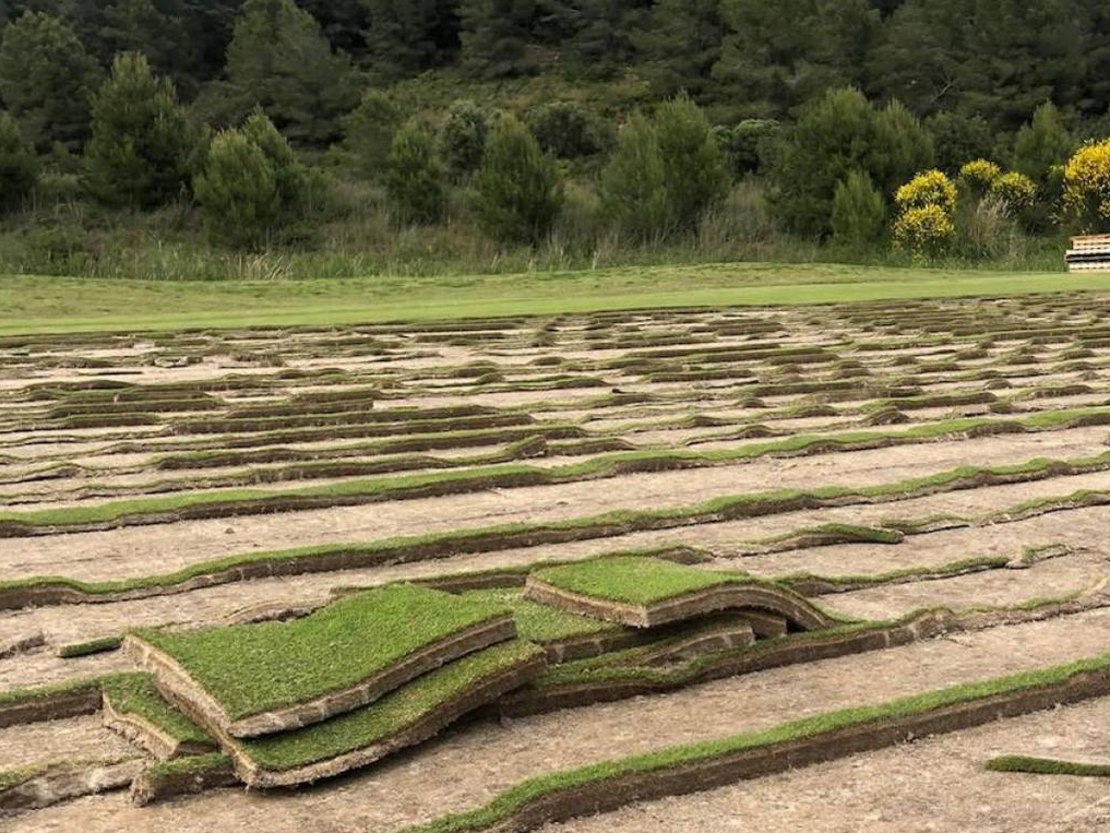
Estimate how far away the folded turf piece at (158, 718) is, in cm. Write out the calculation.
Edge pixels: (108, 678), (189, 756)
Real size ~ 34.3 cm
Apparent size = sqrt((189 - 108)**2 + (756 - 678)**2) = 112 px
Focal length ~ 1470 px
Distance from the camera = focal length * real size / apparent size = 1470 * 34.3 / 112 = 450.2 cm
